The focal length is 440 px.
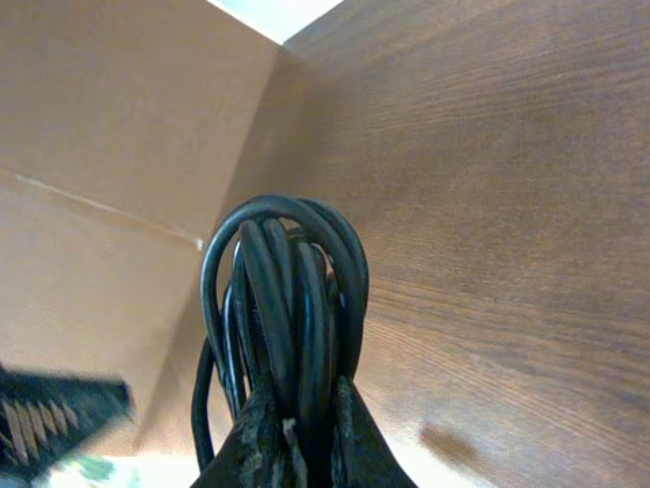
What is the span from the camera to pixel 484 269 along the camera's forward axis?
29.5 centimetres

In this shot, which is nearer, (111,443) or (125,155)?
(125,155)

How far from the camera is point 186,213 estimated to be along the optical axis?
2.622 ft

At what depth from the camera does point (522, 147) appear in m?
0.302

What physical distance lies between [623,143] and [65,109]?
0.749 metres

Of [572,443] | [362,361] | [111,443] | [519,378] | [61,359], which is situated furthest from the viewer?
[111,443]

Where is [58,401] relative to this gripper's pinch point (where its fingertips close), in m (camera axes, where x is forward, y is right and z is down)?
(0.092, -0.113, 0.034)

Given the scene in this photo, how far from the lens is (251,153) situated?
2.581 ft

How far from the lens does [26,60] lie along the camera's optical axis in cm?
65.8

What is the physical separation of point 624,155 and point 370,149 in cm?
25.3

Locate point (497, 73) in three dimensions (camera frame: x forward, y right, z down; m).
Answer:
(0.344, 0.135, -0.133)

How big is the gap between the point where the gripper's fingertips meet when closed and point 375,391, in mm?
260

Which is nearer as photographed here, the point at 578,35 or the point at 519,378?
the point at 519,378

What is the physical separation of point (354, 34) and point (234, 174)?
34.9 cm

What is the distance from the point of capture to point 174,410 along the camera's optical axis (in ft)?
2.244

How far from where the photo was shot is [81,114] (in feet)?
2.305

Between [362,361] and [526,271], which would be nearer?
[526,271]

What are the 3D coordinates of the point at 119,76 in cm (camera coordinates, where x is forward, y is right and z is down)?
(72.3, -34.3, -28.0)

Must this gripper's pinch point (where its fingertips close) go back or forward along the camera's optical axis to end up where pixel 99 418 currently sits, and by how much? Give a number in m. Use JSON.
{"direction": "forward", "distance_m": 0.094}

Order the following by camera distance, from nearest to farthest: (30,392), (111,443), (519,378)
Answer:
(30,392) < (519,378) < (111,443)

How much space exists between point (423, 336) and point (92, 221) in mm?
624

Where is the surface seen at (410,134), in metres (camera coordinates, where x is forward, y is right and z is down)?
(0.411, 0.080, -0.102)

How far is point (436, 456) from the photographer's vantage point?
0.278 metres

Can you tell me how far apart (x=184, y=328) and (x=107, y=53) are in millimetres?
479

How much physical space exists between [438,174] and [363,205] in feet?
0.308

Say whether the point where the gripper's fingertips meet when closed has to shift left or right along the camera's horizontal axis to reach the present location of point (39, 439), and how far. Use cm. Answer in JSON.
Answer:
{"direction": "left", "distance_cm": 11.9}

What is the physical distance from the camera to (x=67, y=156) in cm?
69.8
